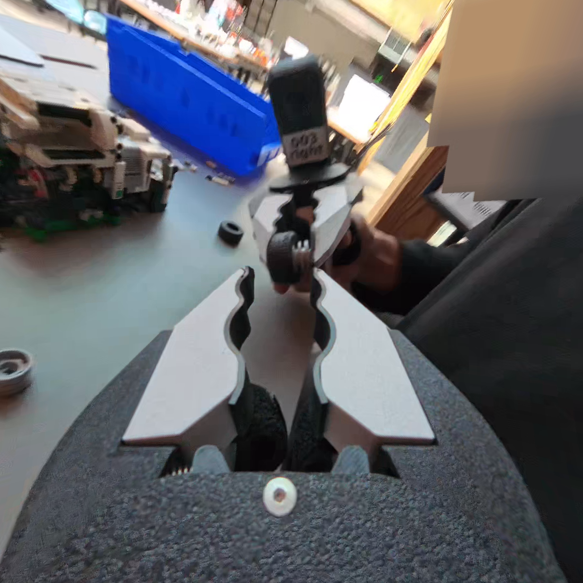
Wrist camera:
Let me know the depth of the spot at pixel (368, 303).
39.1 cm
the depth at the spot at pixel (159, 450)?
5.8 cm
How far away does the blue bin at (182, 92) sit from the point where this was shot?
46.0 cm
depth of the spot at pixel (383, 221)
86.1 cm
